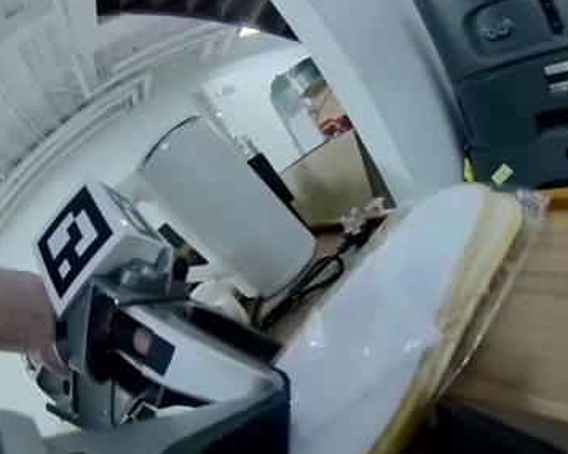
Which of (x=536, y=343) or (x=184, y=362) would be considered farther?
(x=184, y=362)

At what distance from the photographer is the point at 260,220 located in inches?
13.58

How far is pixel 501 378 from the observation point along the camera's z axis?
0.208ft

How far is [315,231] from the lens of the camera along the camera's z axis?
406 millimetres

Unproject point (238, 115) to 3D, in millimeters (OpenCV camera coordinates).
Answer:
(-565, -1294, 2924)

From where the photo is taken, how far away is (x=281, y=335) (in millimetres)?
249

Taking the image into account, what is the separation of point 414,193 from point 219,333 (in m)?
0.566

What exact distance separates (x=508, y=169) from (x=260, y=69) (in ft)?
10.753

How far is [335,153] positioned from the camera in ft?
2.279

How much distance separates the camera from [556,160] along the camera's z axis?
0.305 meters

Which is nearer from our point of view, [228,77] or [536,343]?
[536,343]

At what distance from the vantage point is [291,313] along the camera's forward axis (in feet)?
0.881

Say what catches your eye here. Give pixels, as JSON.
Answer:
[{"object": "pack", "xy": [377, 336]}]

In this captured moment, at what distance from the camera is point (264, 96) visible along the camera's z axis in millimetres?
3020

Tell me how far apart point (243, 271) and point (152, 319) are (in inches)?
8.86

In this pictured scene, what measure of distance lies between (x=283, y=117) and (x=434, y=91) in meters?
1.265

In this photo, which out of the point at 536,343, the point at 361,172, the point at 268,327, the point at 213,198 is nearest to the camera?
the point at 536,343

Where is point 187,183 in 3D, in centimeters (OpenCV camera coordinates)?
(-11.9, -5.4, 31.5)
